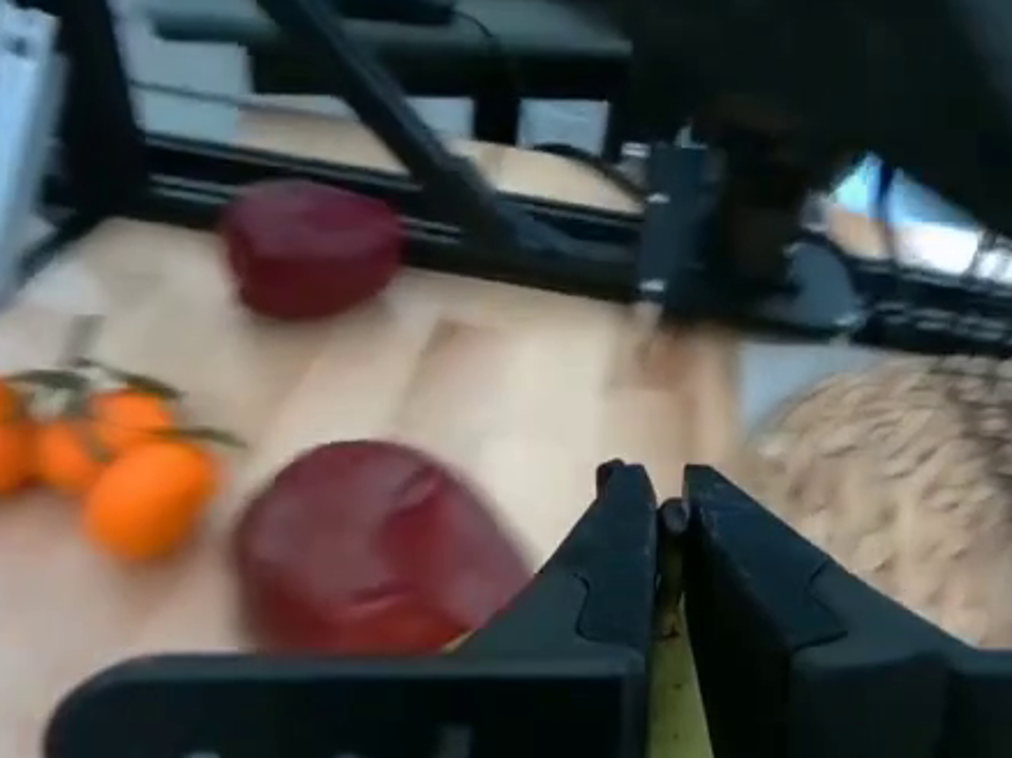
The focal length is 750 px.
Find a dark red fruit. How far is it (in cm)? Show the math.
Position in the image: (380, 558)
Opposite edges: (234, 547), (514, 547)
Size in the image = 514 - 234 = 280 px
Actual size ≈ 7.4 cm
Distance from the camera = focal length · actual size / size in the image = 750 · 7.4 / 280 = 19.8 cm
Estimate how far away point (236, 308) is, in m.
0.37
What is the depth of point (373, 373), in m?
0.35
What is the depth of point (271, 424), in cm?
31.8
